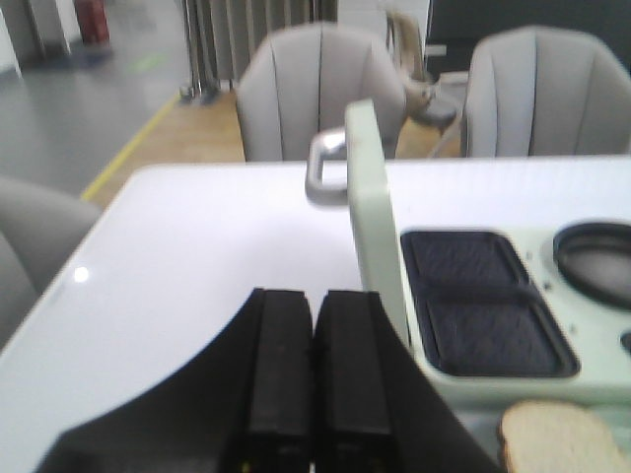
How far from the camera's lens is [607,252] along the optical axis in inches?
24.08

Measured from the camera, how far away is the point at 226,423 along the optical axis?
6.7 cm

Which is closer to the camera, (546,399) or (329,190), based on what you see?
(329,190)

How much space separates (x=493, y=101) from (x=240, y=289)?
1018 millimetres

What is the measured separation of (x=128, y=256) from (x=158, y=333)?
179 mm

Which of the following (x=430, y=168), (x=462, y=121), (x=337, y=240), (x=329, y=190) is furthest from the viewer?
(x=462, y=121)

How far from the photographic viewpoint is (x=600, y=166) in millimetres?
946

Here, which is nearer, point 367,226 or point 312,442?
point 312,442

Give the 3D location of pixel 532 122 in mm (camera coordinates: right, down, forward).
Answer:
(638, -277, 1442)

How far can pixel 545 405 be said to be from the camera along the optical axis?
0.43 meters

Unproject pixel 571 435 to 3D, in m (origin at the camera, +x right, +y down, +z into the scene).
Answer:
(0.215, 0.184, 0.413)

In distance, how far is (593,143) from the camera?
1.41 meters

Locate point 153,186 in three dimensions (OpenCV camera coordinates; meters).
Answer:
(-0.302, -0.056, 0.905)

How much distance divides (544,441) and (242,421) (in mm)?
417

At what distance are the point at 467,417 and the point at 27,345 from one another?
1.599 feet

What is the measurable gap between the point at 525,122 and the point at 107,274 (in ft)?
4.03

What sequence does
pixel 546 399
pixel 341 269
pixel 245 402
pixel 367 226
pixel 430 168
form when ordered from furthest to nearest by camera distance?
1. pixel 430 168
2. pixel 341 269
3. pixel 546 399
4. pixel 367 226
5. pixel 245 402

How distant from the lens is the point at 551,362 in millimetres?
457

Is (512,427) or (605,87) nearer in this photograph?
(512,427)

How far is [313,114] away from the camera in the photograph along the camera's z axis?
1.54m

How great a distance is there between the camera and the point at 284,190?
88.6 centimetres

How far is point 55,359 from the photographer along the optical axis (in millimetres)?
544

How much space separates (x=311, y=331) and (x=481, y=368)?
402 mm
